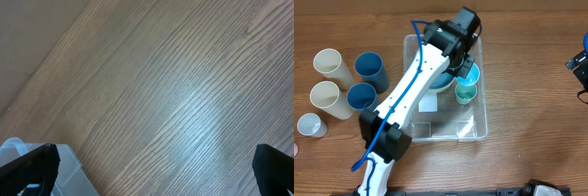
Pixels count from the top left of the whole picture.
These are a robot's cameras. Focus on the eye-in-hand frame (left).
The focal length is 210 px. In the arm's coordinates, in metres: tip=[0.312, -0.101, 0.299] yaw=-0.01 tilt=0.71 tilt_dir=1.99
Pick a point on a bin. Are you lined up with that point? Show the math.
Bin: at (12, 148)
Where the gripper would land if it went straight down: (209, 132)
Error right in the image: about -0.343 m
Error up in the image: about -0.032 m
Image right, in the arm's axes = (cos(yaw), sin(yaw)) = (cos(-0.01), sin(-0.01)) = (1.000, -0.010)
Image up, in the arm's axes = (-sin(yaw), cos(yaw)) = (0.010, 1.000)
Move = error right * image right + error up * image up = -0.343 * (1.000, -0.010) + (-0.032) * (0.010, 1.000) = (-0.343, -0.029) m
New position = tip + move = (0.312, -0.101) + (-0.343, -0.029) = (-0.031, -0.130) m
Length of the move = sqrt((-0.343)^2 + (-0.029)^2) = 0.344 m
Lined up (within 0.02 m)? 0.344 >= 0.02, so no
